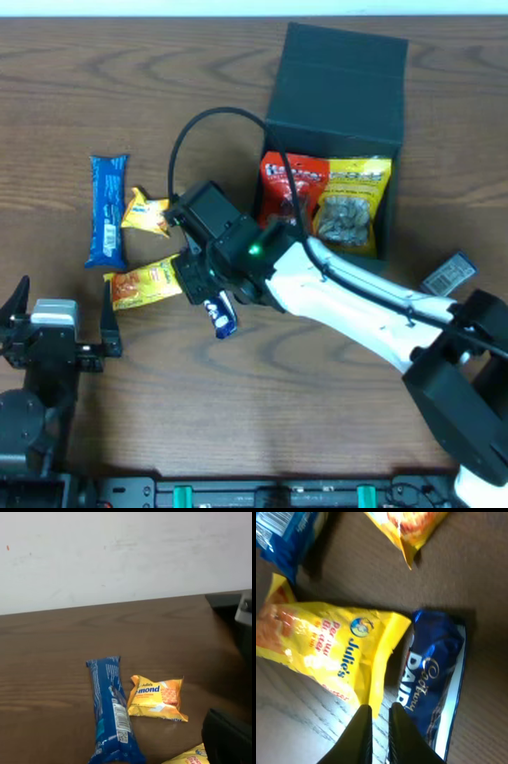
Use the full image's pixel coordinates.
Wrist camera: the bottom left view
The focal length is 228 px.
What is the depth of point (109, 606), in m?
0.59
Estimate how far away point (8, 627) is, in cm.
55.4
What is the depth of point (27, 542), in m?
0.54
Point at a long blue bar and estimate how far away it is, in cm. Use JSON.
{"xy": [112, 711], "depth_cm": 25.2}
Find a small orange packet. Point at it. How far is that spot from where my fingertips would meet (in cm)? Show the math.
Where the fingertips would meet: at (93, 719), depth ≈ 9.5 cm
Small orange packet: at (157, 700), depth ≈ 27.6 cm
Forward = object depth - fingertip depth = 27.6 - 9.5 = 18.1 cm
Right of the fingertips ≈ 7.5 cm
Down from the fingertips ≈ 4.2 cm
Total distance = sqrt(forward^2 + right^2 + down^2) = sqrt(18.1^2 + 7.5^2 + 4.2^2) = 20.0 cm
